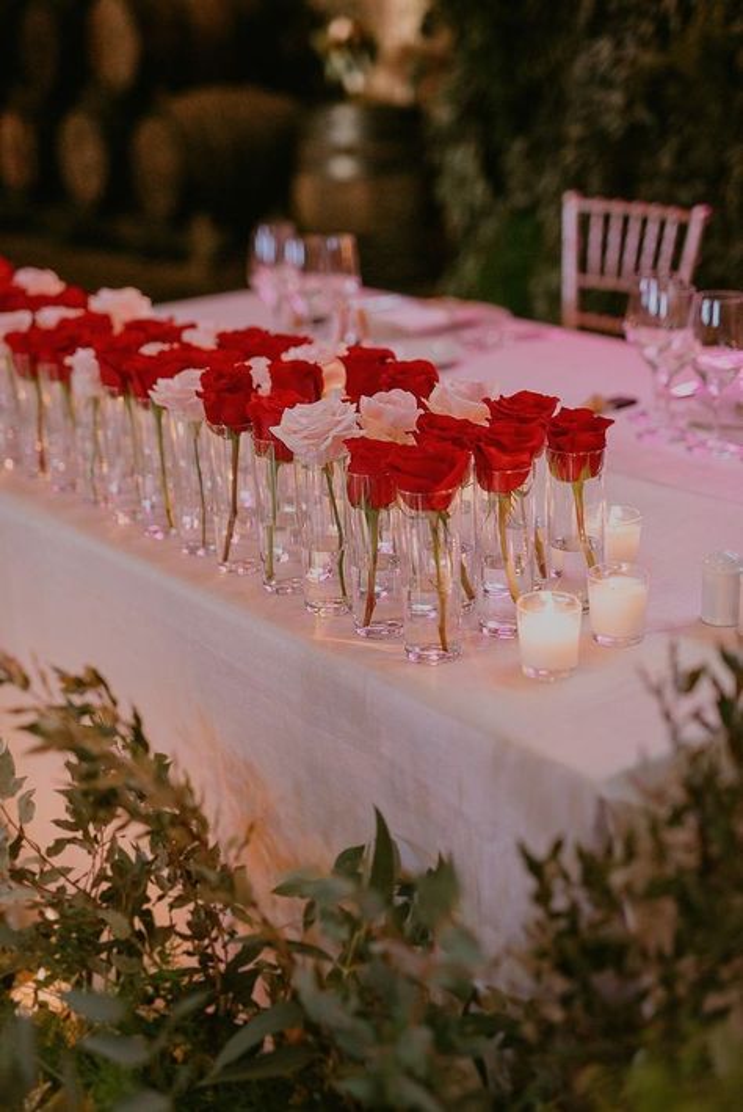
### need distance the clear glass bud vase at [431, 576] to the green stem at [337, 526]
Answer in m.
0.14 meters or so.

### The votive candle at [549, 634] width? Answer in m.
Close to 0.05 meters.

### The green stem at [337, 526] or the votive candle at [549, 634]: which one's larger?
The green stem, by longest dimension.

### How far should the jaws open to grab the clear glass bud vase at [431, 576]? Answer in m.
Somewhere near 0.05 meters.

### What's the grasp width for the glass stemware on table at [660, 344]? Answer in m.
Probably around 0.07 meters.

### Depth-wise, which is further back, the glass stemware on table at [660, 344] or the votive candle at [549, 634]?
The glass stemware on table is farther.

